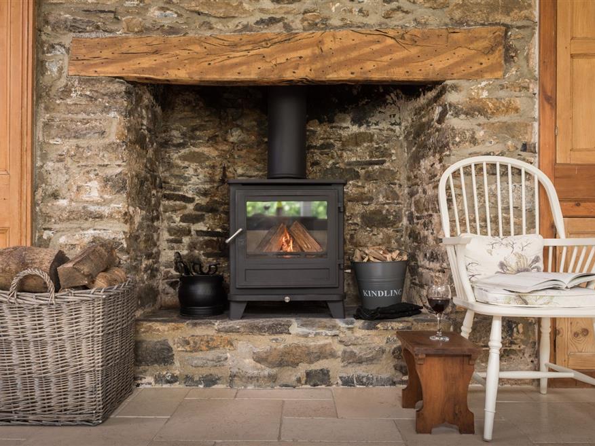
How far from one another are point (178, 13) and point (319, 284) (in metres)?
1.69

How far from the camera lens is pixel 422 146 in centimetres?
303

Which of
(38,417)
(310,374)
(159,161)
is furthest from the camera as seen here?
(159,161)

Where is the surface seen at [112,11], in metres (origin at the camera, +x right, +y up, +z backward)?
(-1.01, 1.16, -2.68)

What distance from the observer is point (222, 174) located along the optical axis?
3342 mm

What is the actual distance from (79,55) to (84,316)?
1463 millimetres

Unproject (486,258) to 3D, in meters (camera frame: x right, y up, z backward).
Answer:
(0.90, -0.17, -2.29)

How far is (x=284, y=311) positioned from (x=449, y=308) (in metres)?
0.96

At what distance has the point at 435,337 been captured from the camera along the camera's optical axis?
2105mm

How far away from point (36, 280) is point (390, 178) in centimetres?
223

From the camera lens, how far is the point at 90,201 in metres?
2.68

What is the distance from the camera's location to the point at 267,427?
2045 mm

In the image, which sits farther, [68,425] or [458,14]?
[458,14]

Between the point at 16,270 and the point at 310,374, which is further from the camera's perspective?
the point at 310,374

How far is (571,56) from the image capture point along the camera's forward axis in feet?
8.67

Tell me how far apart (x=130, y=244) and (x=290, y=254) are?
0.89 m

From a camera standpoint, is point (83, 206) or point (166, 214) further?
point (166, 214)

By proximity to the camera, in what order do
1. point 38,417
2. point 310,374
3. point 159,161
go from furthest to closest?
point 159,161 → point 310,374 → point 38,417

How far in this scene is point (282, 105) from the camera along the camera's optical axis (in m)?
2.93

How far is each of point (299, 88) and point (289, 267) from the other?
108 centimetres

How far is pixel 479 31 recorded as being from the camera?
8.64 ft

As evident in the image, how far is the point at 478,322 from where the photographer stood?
2635 mm

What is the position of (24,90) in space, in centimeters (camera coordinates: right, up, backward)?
(-146, 71, -264)
